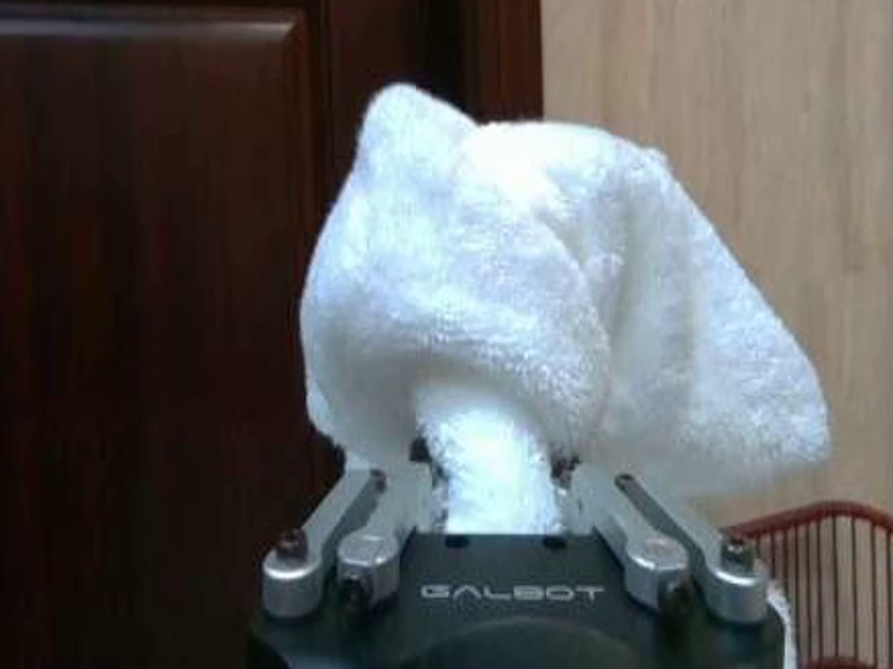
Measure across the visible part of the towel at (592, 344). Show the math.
Real size ≈ 18.0 cm
Edges: (306, 278), (825, 398)
Apparent size = √((825 − 306)² + (398 − 278)²) = 533 px
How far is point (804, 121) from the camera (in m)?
0.798
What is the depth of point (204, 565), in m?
0.703
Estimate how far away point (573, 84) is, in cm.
70.5
